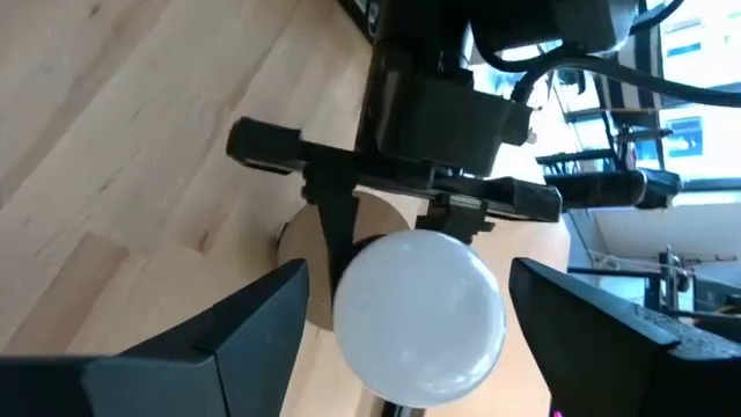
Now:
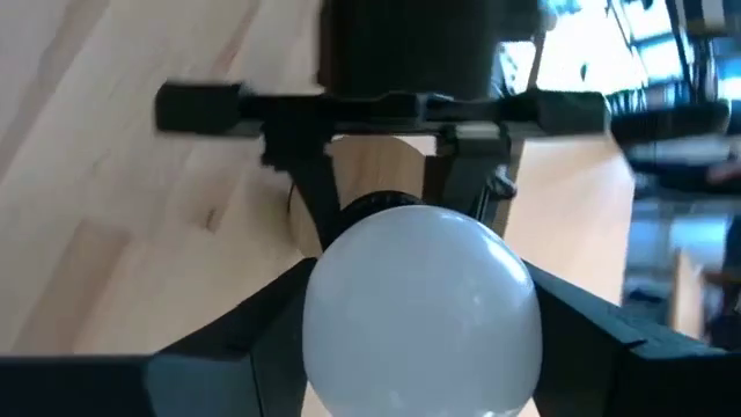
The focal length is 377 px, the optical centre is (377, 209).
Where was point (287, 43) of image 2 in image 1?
[285, 91]
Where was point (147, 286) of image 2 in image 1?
[138, 302]
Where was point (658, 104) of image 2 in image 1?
[589, 169]
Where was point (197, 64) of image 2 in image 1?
[207, 102]
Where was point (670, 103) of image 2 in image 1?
[599, 169]
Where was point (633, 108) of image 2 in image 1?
[569, 170]
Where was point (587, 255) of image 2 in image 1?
hidden
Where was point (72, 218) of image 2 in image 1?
[78, 232]
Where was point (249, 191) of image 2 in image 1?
[240, 220]
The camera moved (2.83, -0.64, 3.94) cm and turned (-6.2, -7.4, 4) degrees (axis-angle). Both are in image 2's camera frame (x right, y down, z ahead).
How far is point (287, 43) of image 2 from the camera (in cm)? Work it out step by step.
In image 1: (285, 91)
Lens distortion: small
Without the rotation = (285, 91) rotated by (6.2, 7.4, -4) degrees = (323, 53)
Parallax in x = 323 − 287 = 36 px
Pixels from centre = 323 − 377 = -54 px
Depth = (focal length × move right − pixels from centre × move ahead) / parallax = (377 × 2.83 − (-54) × 3.94) / 36 = (1066.91 − (-212.76)) / 36 = 1279.67 / 36 = 35.5 cm
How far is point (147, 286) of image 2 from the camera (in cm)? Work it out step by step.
In image 1: (138, 302)
Lens distortion: small
Without the rotation = (138, 302) rotated by (6.2, 7.4, -4) degrees = (211, 268)
Parallax in x = 211 − 147 = 64 px
Pixels from centre = 211 − 377 = -166 px
Depth = (focal length × move right − pixels from centre × move ahead) / parallax = (377 × 2.83 − (-166) × 3.94) / 64 = (1066.91 − (-654.04)) / 64 = 1720.95 / 64 = 26.9 cm
